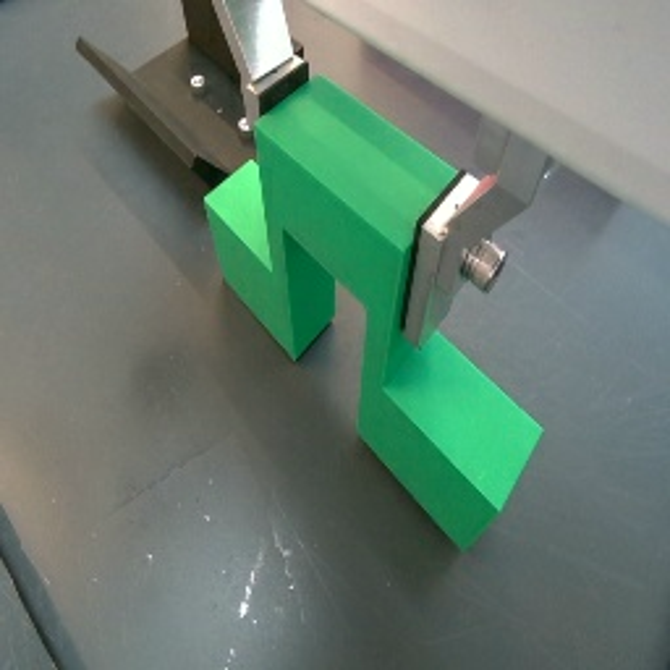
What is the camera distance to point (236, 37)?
127mm

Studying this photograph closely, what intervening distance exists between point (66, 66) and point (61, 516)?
0.848 ft

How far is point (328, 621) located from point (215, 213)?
5.71 inches

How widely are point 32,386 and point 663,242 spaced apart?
14.33 inches

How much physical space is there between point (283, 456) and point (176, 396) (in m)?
0.06

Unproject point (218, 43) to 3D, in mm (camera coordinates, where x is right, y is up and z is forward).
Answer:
(-76, 153, 284)

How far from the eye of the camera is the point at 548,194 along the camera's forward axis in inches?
10.40

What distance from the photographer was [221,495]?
182 mm

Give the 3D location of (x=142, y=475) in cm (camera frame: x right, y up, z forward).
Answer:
(-8.4, -4.8, 18.5)

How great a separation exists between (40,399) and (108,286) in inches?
2.16

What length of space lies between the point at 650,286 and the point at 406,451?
183 mm

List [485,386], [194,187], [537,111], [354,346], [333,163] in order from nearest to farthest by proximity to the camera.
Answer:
1. [537,111]
2. [333,163]
3. [485,386]
4. [354,346]
5. [194,187]

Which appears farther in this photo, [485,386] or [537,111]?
[485,386]

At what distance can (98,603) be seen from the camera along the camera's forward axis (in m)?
0.16

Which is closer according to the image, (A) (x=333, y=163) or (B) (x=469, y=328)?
(A) (x=333, y=163)

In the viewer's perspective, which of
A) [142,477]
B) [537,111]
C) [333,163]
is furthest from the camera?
[142,477]

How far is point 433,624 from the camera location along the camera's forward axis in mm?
165

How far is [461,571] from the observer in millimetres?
173

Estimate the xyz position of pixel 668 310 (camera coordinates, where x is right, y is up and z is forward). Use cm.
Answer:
(19.5, 1.1, 23.1)

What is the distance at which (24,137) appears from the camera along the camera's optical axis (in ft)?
0.89

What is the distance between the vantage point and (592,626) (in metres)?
0.17

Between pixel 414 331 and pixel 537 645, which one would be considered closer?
pixel 414 331

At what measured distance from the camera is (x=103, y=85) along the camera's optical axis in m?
0.29
